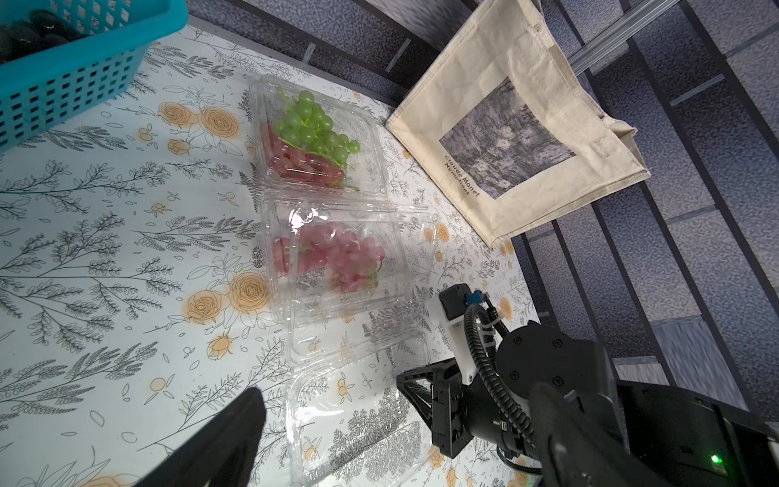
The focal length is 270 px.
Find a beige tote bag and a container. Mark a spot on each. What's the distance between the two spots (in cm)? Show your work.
Beige tote bag: pixel (509, 136), depth ≈ 44.5 cm
Container: pixel (296, 164), depth ≈ 31.6 cm
Difference across the image ≈ 31.1 cm
Depth difference = 44.5 − 31.6 = 12.9 cm
Distance = √(difference across the image² + depth difference²) = √(31.1² + 12.9²) = 33.7 cm
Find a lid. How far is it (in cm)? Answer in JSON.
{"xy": [358, 433], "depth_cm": 31.0}
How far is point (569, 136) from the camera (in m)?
0.406
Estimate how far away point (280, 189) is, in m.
0.338
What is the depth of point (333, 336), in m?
0.329
